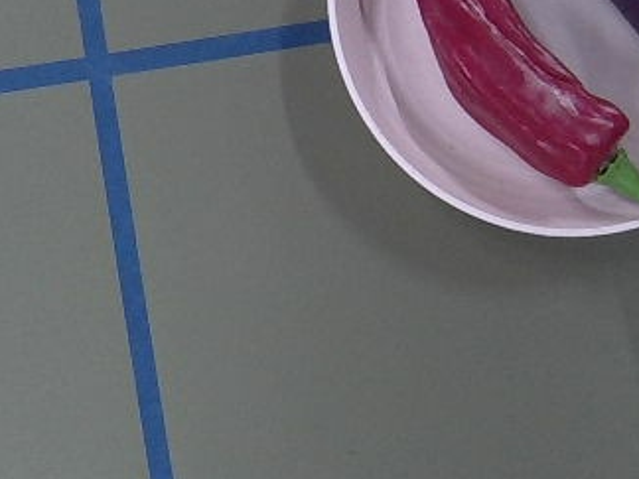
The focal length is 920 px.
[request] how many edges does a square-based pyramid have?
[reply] eight
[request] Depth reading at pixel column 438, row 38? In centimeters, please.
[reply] Roughly 37.5 cm
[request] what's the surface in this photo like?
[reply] it's a plain grey surface with strips of blue tape crossing on it.
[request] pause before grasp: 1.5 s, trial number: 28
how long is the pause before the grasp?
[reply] 1.5 s
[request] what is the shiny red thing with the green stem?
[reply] a red pepper
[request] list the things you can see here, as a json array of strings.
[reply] ["red pepper", "pale pink bowl", "blue tape"]
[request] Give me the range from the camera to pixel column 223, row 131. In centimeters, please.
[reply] Roughly 40.0 cm
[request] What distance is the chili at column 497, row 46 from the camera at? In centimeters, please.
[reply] Roughly 36.8 cm
